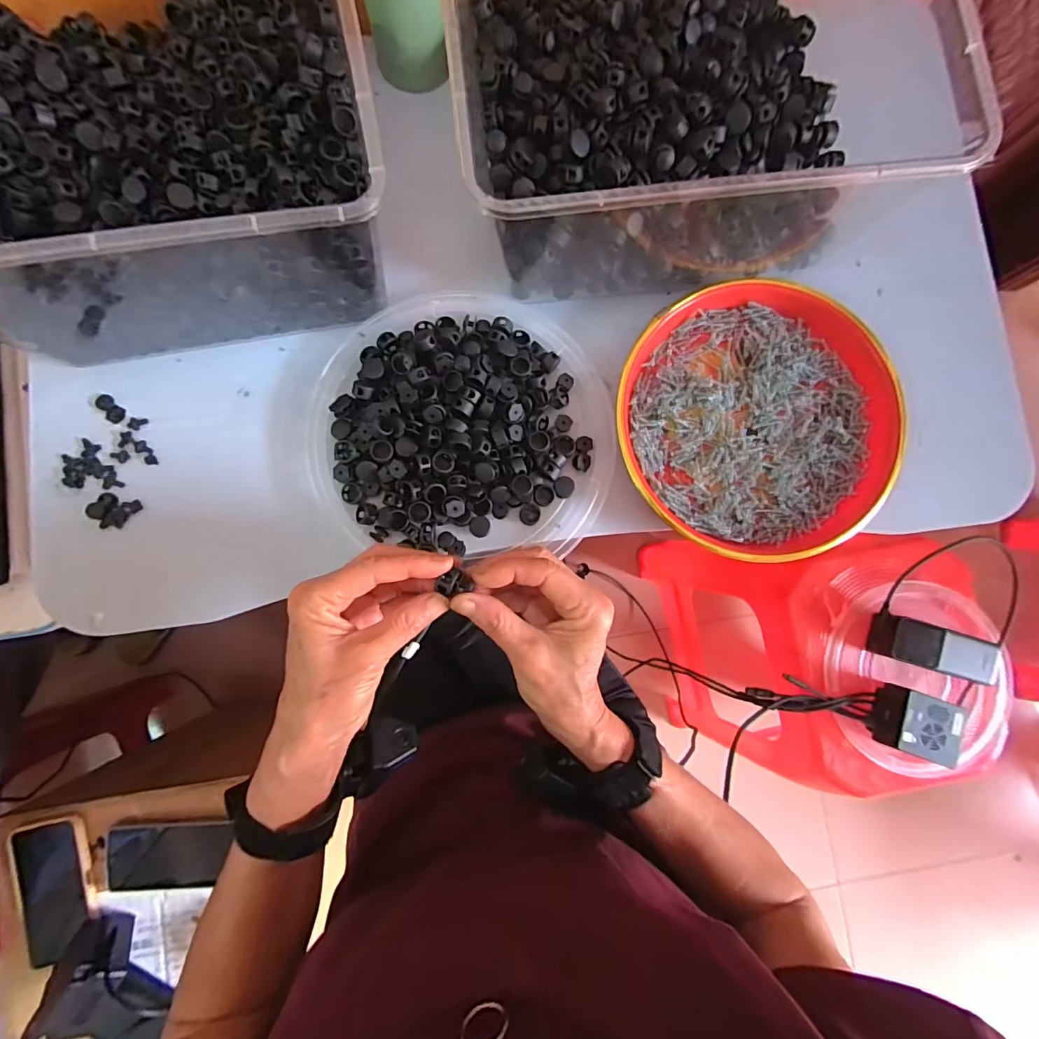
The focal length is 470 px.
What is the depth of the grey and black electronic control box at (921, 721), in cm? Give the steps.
Opposite edges: (870, 709), (962, 740)
Real size ≈ 11.8 cm
Size in pixels = sqrt((962 - 870)^2 + (740 - 709)^2) = 97 px
Distance = focal length * real size / size in pixels = 470 * 11.8 / 97 = 57.2 cm
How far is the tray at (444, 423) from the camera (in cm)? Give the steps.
Opposite edges: (309, 423), (613, 423)
Real size ≈ 23.4 cm
Size in pixels = 613 - 309 = 304 px
Distance = focal length * real size / size in pixels = 470 * 23.4 / 304 = 36.2 cm
